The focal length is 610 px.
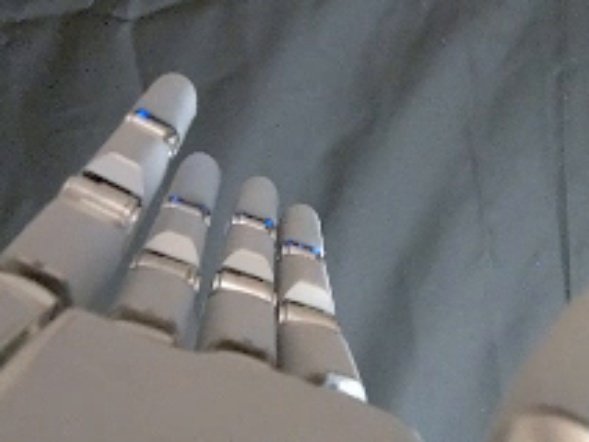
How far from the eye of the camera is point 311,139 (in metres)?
0.565

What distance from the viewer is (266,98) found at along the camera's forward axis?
1.805ft

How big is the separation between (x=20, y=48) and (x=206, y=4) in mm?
156

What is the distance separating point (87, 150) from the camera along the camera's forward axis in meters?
0.537

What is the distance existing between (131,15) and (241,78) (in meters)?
0.104

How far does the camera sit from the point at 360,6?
1.788 ft

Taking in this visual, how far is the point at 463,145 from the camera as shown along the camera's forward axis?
59.0cm

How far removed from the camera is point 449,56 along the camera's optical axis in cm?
56.8

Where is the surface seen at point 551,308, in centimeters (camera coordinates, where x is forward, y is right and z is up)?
(64.7, 27.5, -8.5)

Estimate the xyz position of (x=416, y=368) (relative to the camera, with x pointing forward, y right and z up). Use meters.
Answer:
(0.638, 0.128, -0.141)

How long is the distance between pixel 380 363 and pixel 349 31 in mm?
306

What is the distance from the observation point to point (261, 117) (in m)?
0.553

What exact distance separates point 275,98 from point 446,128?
0.551ft

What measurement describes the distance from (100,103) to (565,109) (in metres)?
0.440

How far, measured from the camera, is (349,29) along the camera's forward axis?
21.57 inches

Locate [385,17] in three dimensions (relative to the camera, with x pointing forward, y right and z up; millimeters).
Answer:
(550, 84, 171)

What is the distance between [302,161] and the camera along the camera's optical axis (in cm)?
56.8

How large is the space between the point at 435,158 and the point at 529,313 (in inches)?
7.61
